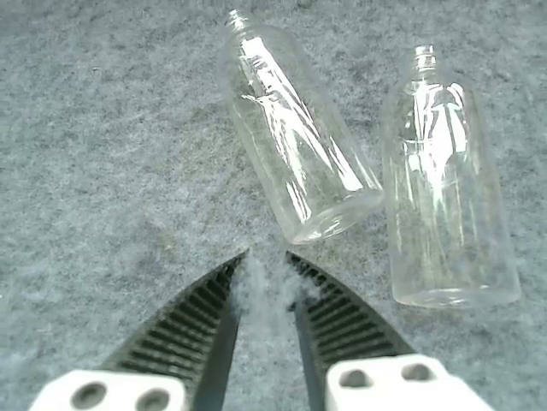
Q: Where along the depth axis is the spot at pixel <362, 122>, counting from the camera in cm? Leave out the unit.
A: 19.0
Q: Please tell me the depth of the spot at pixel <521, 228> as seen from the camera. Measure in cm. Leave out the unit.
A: 16.9
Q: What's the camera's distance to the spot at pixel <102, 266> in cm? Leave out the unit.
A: 16.8
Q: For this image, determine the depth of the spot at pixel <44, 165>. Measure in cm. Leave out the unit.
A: 18.7
